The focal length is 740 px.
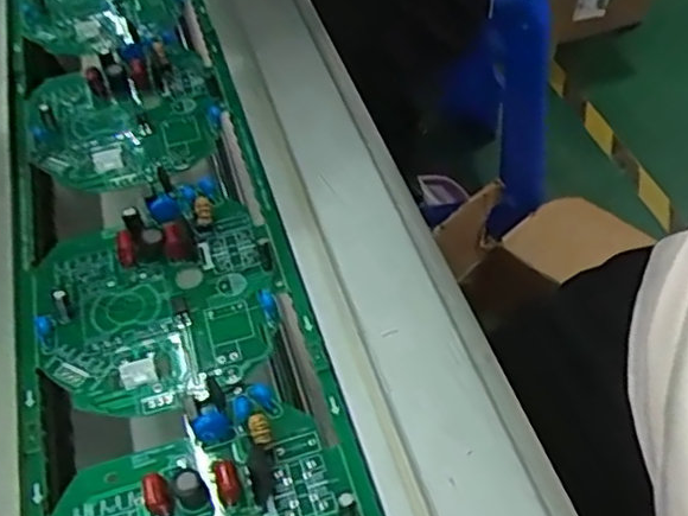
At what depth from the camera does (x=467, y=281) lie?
995 millimetres

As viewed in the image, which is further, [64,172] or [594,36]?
[594,36]

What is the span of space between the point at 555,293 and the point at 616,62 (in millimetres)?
1155

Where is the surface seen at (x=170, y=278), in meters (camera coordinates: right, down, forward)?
(-0.062, 0.007, 0.266)

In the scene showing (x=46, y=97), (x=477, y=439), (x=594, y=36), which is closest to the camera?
(x=477, y=439)

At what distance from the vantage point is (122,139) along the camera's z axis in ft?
1.031

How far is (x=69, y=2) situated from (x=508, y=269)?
0.746 metres

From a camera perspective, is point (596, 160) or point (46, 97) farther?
point (596, 160)

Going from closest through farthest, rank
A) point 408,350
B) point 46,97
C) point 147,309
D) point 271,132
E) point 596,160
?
point 408,350, point 147,309, point 271,132, point 46,97, point 596,160

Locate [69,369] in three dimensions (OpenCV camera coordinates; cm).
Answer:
(-8.9, 3.6, 24.2)

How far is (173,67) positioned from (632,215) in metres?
1.137

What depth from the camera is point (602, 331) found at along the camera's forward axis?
0.459 m

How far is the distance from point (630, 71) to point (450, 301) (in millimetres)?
1383

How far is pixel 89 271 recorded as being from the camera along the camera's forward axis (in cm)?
26.8

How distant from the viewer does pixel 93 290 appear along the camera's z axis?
0.862 feet

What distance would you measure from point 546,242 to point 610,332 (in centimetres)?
104.8

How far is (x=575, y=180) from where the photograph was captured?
131.2 cm

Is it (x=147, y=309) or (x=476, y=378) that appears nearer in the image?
(x=476, y=378)

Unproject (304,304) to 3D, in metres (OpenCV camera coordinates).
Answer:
(-0.014, 0.016, 0.255)

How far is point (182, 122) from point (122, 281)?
88 millimetres

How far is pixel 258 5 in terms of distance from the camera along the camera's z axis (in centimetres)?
37.4

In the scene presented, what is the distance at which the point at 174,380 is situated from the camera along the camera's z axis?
23.5 cm

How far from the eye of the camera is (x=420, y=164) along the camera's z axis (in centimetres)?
147.3
